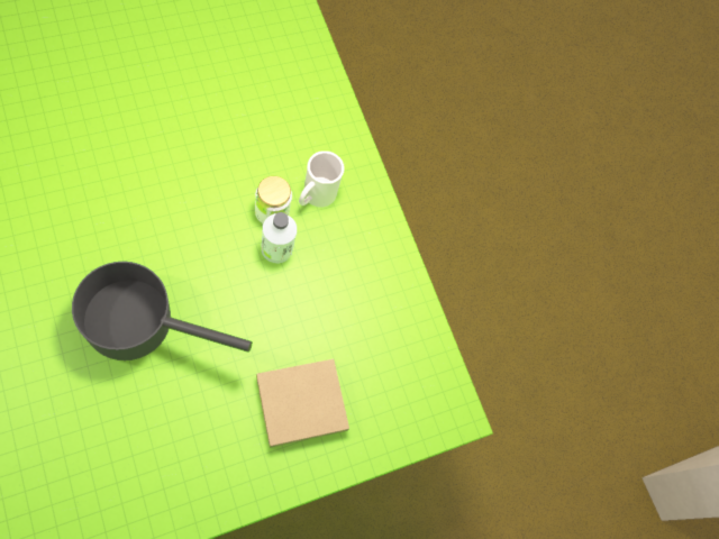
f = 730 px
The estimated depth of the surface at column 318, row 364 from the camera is one hundred forty-two centimetres.
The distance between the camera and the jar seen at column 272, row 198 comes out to one hundred forty-five centimetres.
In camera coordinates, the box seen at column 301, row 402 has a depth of one hundred thirty-nine centimetres.
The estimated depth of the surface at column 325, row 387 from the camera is one hundred forty centimetres.
